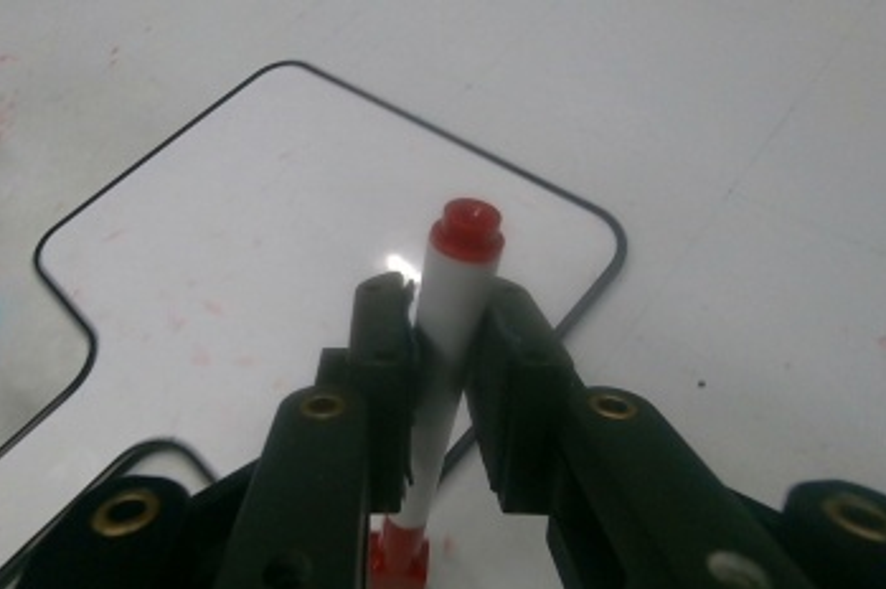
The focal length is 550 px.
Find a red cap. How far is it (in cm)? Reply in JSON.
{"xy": [465, 234], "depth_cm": 8.2}
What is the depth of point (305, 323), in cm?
19.8
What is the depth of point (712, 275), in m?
0.185
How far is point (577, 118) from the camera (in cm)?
23.2
